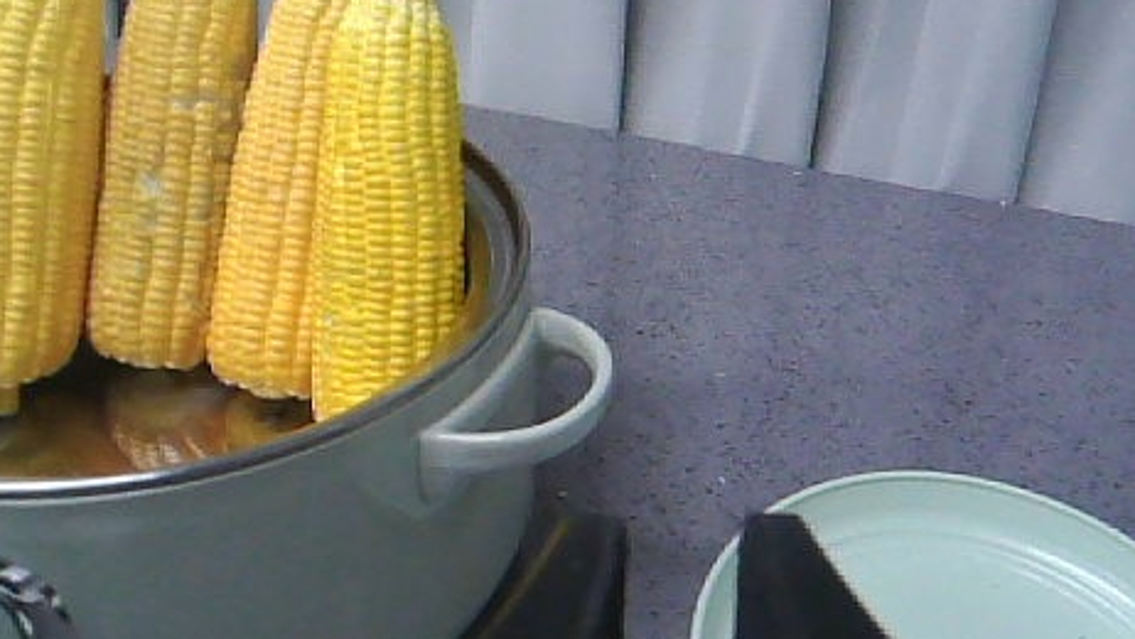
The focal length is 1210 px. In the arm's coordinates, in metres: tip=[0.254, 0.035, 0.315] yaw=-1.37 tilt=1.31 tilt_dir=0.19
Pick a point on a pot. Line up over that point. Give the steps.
Pot: pixel (170, 623)
Going straight down, the gripper lands: below the picture
Error right in the picture: about -0.119 m
Error up in the picture: about 0.124 m
Picture right, in the arm's axes = (cos(yaw), sin(yaw)) = (cos(-1.37), sin(-1.37)) = (0.199, -0.980)
Picture up, in the arm's axes = (-sin(yaw), cos(yaw)) = (0.980, 0.199)
Move = error right * picture right + error up * picture up = -0.119 * (0.199, -0.980) + 0.124 * (0.980, 0.199) = (0.098, 0.141) m
New position = tip + move = (0.254, 0.035) + (0.098, 0.141) = (0.352, 0.176) m
Length of the move = sqrt(0.098^2 + 0.141^2) = 0.172 m
Lined up already (within 0.02 m)? 0.172 >= 0.02, so no
